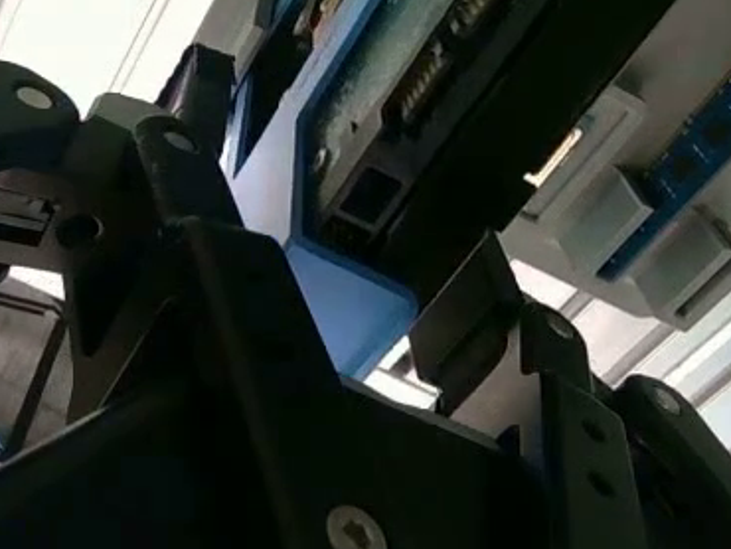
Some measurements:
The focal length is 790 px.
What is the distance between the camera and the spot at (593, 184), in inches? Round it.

11 in

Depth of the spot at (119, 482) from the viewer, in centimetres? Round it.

7 cm

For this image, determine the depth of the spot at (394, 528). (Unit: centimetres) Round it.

7 cm

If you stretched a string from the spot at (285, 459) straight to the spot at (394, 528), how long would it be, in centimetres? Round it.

1 cm

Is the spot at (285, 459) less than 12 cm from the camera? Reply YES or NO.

YES

